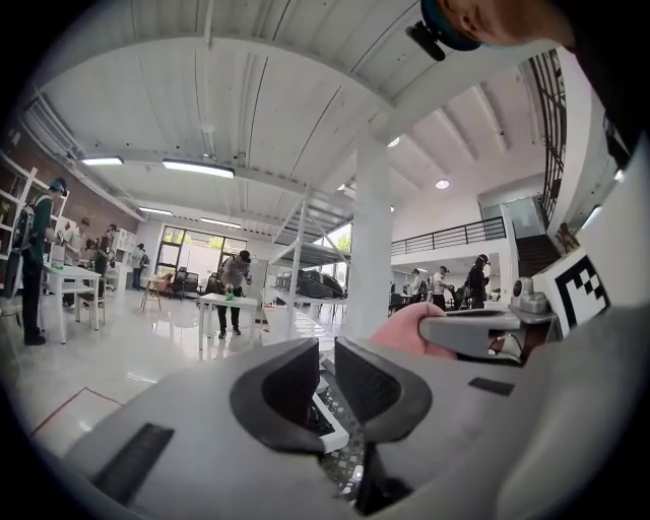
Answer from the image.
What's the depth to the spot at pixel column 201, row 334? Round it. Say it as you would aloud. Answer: one hundred sixty-eight centimetres
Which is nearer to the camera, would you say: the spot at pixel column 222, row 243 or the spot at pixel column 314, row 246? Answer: the spot at pixel column 314, row 246
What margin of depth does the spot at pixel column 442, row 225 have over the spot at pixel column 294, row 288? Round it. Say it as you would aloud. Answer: four hundred ten centimetres
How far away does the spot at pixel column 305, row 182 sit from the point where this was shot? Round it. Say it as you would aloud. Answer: two hundred sixty-one centimetres
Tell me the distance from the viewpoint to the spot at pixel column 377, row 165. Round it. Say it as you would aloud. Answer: one hundred twenty-four centimetres
